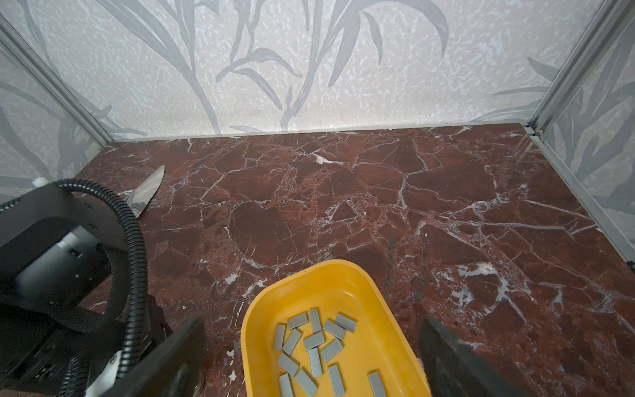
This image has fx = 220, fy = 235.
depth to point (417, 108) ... 54.5 cm
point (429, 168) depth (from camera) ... 45.1 cm
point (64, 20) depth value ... 49.4 cm
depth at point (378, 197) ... 42.6 cm
